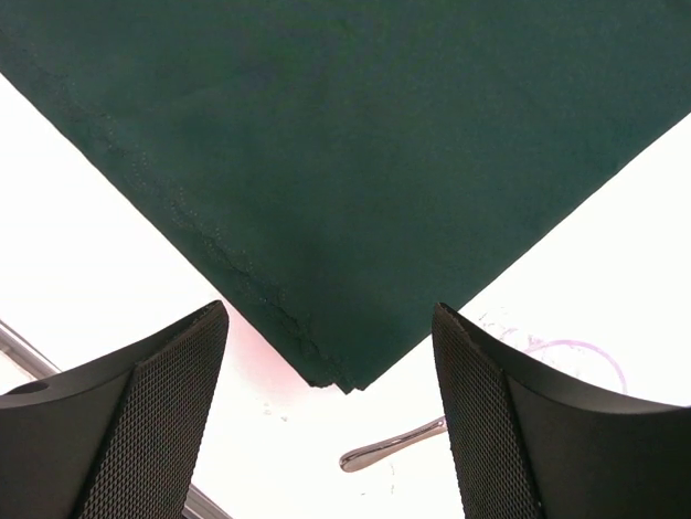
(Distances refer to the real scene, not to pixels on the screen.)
Q1. What is the Euclidean distance between pixel (50,478) and pixel (615,222)?
A1. 35.5 cm

Q2. What is the Euclidean distance between pixel (201,43) and pixel (470,406)?
A2. 28.5 cm

Q3. What is the Euclidean distance between pixel (283,420) and pixel (187,379)?
A3. 26.7 cm

Q4. For pixel (615,222) and pixel (187,379), whose distance to the camera is larger?
A4. pixel (615,222)

Q5. From the camera, how far is pixel (50,478)?
A5. 6.2 cm

Q6. From where this photo was taken, how far away is pixel (283,420)?
A6. 35.9 cm

Q7. I'd like to know which is nearer the camera: pixel (201,43) or pixel (470,406).
A7. pixel (470,406)

